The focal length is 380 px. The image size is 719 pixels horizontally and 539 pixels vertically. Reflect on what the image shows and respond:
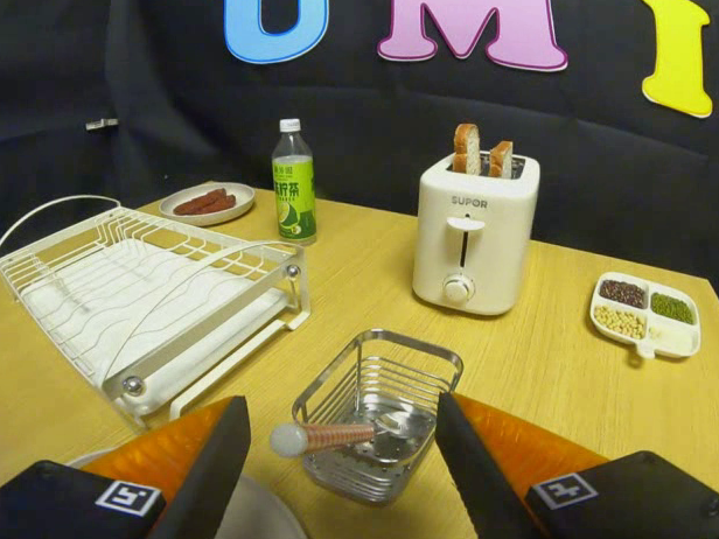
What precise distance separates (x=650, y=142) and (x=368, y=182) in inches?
22.56

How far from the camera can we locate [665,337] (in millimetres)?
331

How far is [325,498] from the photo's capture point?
0.717ft

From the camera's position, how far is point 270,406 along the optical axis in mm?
307

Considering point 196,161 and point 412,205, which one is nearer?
point 412,205

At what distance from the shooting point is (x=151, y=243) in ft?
1.871

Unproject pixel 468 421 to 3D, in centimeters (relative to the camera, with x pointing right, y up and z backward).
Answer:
(3.9, -6.3, -12.3)

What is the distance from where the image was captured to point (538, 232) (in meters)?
0.674

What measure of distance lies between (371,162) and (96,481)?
0.749 metres

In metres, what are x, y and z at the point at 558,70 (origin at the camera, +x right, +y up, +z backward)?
(0.345, 0.383, -0.502)

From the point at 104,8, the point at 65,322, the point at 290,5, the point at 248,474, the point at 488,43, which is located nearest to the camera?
the point at 248,474

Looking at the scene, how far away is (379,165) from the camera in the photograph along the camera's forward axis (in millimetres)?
736

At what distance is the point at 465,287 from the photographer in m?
0.389

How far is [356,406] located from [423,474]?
0.083 m

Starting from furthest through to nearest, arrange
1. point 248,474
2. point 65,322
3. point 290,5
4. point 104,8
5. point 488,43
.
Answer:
point 104,8
point 290,5
point 488,43
point 65,322
point 248,474

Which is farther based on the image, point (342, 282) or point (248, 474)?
point (342, 282)

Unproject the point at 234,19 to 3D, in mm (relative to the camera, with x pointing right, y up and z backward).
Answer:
(-283, 656, -659)

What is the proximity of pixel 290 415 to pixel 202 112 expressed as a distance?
2.889 ft

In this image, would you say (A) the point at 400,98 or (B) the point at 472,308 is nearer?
(B) the point at 472,308

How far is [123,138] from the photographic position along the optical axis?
92.7cm

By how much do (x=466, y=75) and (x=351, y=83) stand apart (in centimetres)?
22.5

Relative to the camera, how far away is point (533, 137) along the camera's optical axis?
588mm

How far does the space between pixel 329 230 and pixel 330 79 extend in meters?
0.360
